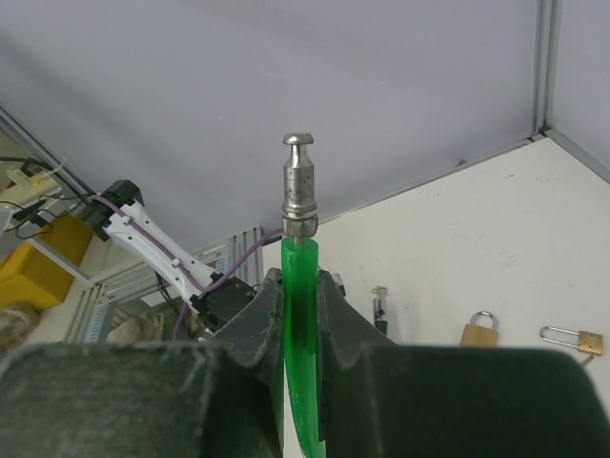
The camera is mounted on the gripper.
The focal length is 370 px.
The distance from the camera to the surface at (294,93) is 75.4 cm.
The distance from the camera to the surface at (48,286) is 239.5 cm.
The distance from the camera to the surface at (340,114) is 79.9 cm.
